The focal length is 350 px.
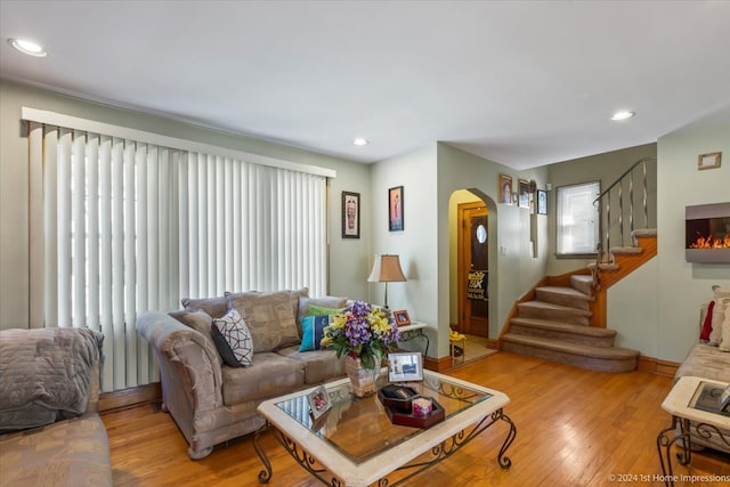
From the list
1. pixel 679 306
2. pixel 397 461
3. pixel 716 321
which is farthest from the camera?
pixel 679 306

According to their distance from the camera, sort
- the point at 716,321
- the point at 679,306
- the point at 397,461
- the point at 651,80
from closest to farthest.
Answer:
1. the point at 397,461
2. the point at 651,80
3. the point at 716,321
4. the point at 679,306

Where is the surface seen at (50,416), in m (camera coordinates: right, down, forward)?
(-1.48, 0.81, 1.63)

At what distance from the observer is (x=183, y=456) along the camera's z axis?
216 cm

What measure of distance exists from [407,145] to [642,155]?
3.74m

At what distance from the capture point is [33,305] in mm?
2412

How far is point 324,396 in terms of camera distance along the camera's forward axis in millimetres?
1761

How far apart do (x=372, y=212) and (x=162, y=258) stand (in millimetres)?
2485

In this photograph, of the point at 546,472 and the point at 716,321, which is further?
the point at 716,321

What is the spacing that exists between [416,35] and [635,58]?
138 centimetres

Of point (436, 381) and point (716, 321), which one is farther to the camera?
point (716, 321)

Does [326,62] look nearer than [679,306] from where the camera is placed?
Yes

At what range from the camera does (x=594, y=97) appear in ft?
8.67

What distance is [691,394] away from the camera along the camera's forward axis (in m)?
1.74

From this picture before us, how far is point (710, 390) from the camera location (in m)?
1.80

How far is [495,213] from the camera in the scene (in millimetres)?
4648

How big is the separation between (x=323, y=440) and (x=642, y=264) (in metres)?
4.10

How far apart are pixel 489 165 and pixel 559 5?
2943 mm

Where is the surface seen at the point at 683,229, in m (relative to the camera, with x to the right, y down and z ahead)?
(3.18, -0.14, 3.46)

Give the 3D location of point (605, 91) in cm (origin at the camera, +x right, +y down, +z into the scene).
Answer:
(177, -112, 255)

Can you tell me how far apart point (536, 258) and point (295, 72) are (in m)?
4.60

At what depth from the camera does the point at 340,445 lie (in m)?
1.46

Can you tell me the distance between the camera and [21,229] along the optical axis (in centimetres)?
240
